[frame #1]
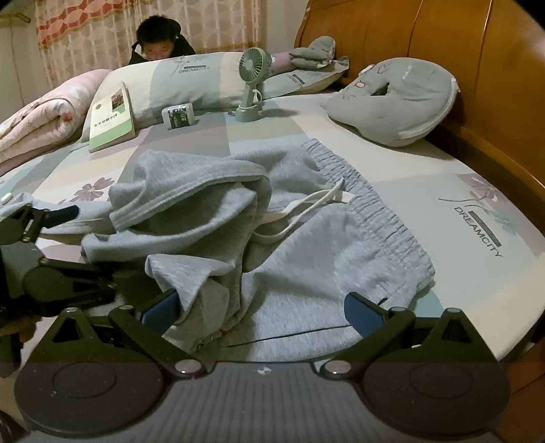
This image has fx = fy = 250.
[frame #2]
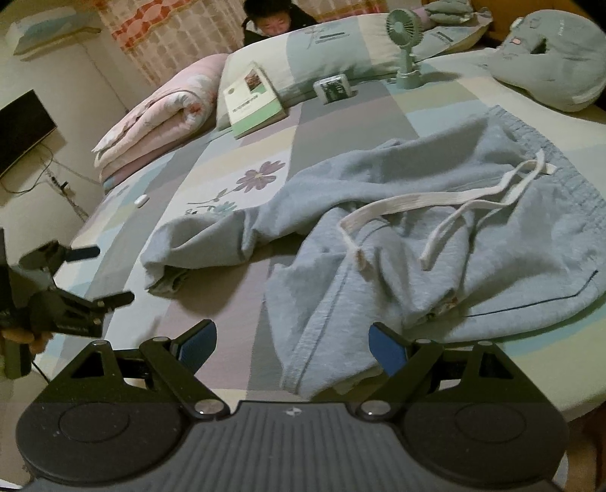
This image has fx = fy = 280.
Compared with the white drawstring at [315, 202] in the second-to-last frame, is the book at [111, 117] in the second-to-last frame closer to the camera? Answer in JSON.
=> {"estimate": false}
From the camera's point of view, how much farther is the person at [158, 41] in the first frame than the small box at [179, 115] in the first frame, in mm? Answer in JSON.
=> {"estimate_mm": 233}
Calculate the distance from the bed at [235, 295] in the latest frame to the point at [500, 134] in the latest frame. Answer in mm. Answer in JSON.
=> {"estimate_mm": 390}
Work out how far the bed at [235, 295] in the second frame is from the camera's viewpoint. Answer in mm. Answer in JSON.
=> {"estimate_mm": 345}
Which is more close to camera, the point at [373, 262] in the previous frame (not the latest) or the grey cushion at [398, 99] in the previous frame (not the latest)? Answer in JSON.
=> {"estimate": "point at [373, 262] in the previous frame (not the latest)"}
